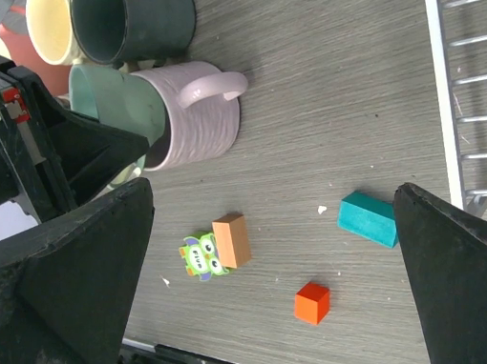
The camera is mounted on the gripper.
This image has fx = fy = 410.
the dark green mug at (132, 4) L/R: Left.
the mauve-pink mug at (200, 90) lateral side: Left.
end effector to the dark green mug at (132, 4) axial: 23.5 centimeters.
